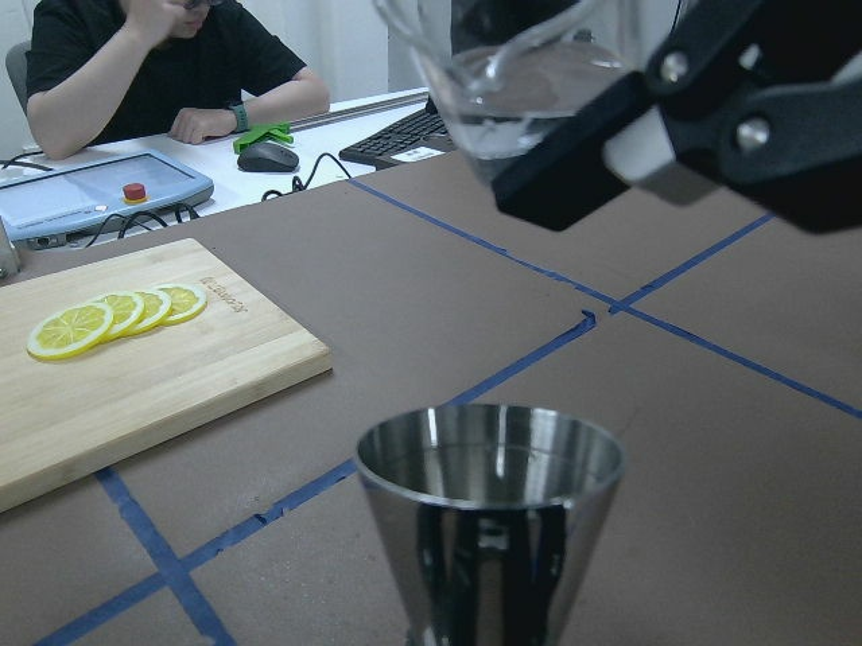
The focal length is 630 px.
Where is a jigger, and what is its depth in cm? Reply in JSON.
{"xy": [477, 565], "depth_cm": 9.6}
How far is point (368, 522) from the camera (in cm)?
33.5
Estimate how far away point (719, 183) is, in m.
0.107
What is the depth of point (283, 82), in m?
1.383
